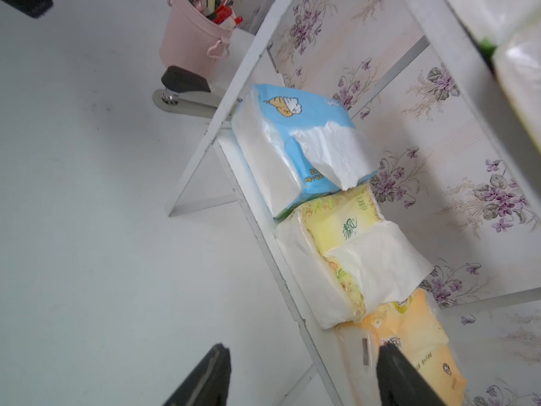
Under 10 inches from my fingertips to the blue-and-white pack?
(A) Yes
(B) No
A
